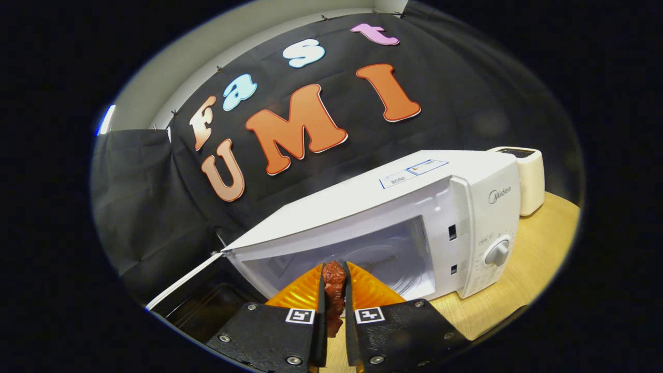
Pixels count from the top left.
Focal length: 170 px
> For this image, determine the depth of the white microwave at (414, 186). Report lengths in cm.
The depth is 14.6 centimeters.
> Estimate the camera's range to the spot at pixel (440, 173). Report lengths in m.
I'd estimate 0.144 meters.
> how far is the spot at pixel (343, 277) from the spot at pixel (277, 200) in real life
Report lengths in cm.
About 57.4 centimeters, straight-line.
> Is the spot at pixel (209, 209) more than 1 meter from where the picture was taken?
No.
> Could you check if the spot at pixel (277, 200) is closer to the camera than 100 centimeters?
Yes.
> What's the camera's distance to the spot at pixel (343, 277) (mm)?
About 100 millimeters from the camera.
